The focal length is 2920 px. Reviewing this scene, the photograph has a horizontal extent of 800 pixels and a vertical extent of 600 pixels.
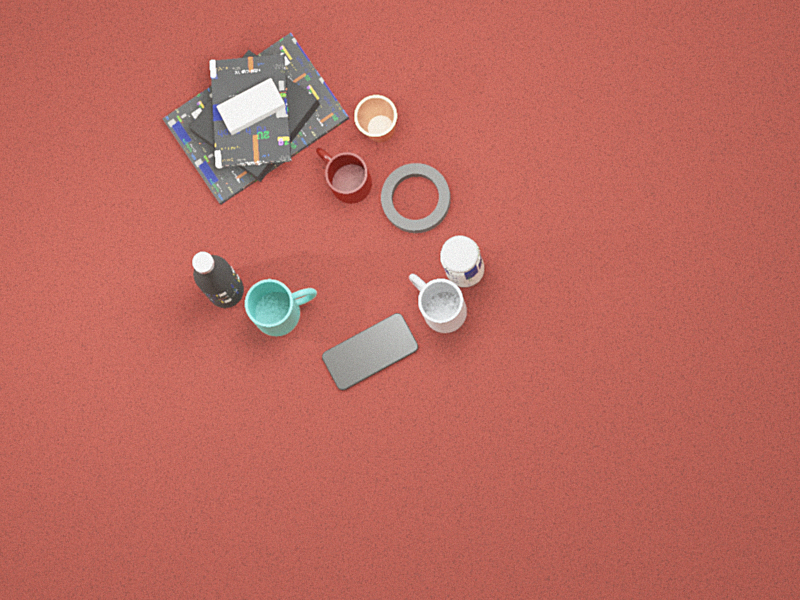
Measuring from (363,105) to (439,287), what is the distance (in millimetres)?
315

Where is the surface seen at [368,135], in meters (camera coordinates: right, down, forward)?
(-0.050, -0.260, 4.617)

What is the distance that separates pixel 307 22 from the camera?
4.74 m

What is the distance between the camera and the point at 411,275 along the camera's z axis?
4.57 metres

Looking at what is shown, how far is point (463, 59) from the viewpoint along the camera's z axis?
15.428ft

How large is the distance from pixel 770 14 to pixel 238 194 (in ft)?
2.96

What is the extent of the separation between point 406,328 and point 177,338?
369 mm

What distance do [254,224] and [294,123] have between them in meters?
0.18

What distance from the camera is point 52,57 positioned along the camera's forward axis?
4.77 m

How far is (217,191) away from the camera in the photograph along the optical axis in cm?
468.5

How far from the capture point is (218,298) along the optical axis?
458.0 cm

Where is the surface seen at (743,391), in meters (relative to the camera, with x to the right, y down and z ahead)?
(0.537, 0.143, 4.563)

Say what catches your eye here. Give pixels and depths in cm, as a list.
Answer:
- book (260, 134): 464.2 cm
- cup (376, 118): 469.4 cm

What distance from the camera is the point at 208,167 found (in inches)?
184.79

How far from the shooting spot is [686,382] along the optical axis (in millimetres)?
4574
